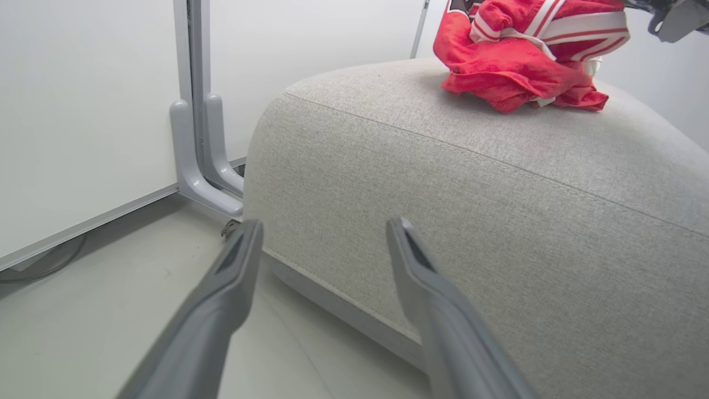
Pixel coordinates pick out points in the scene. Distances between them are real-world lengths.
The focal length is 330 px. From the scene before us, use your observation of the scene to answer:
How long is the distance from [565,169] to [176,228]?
0.650 metres

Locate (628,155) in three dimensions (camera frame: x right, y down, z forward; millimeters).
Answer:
(244, -39, 301)

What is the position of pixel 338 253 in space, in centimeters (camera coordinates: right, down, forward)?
(-1.9, 6.4, 39.0)

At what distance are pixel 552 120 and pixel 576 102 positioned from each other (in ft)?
0.221

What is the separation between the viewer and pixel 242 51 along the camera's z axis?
0.665 m

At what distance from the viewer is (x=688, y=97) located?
3.361 feet

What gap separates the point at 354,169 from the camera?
34.3 cm

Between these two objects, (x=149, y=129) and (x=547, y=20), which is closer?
(x=547, y=20)

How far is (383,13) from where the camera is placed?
1.107 metres

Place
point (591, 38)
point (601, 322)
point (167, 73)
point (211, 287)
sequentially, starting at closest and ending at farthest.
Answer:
point (211, 287) → point (601, 322) → point (591, 38) → point (167, 73)

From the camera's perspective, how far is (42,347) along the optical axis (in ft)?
1.309

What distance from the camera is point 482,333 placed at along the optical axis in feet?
0.212

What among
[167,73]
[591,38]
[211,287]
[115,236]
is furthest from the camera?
[115,236]

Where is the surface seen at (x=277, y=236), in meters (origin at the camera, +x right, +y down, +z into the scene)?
(-0.104, 0.050, 0.439)

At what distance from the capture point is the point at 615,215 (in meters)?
0.262

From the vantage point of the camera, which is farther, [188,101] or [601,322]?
[188,101]

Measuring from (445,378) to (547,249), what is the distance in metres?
0.257

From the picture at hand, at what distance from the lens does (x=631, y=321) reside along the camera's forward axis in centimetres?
25.9

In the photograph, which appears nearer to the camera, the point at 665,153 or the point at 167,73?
the point at 665,153

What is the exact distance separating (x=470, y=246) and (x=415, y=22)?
4.291 ft

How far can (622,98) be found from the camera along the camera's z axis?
0.514 m

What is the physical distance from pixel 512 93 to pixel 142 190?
0.600 meters

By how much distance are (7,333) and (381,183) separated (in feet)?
1.793
